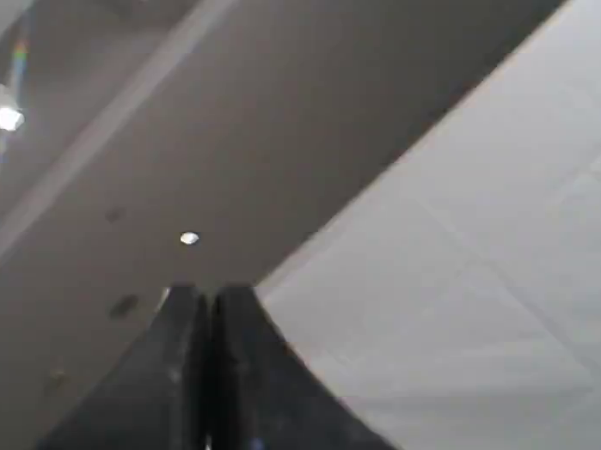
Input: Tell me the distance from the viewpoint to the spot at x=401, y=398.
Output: 1.54 m
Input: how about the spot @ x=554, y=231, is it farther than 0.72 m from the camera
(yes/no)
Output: Yes
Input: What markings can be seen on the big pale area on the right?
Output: It is mostly plain, with a few faint lines across it.
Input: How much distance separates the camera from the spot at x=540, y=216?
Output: 1.43 m
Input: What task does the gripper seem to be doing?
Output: No clear task is visible.
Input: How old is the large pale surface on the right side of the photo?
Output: The photo can't show how old it is.
